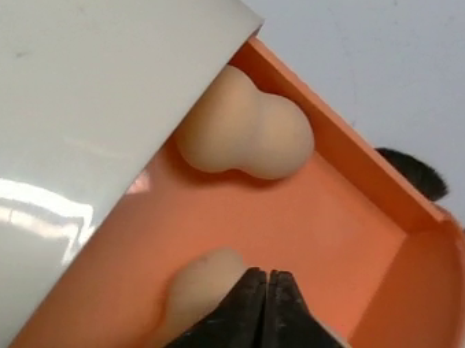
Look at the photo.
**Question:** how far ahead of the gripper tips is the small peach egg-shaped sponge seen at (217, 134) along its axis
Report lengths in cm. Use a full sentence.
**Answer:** Along the gripper's pointing direction, the small peach egg-shaped sponge seen at (217, 134) lies ahead of the fingertips by 5.9 centimetres.

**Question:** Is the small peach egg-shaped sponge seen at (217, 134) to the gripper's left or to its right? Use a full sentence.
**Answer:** To center on the small peach egg-shaped sponge seen at (217, 134), the arm must translate left.

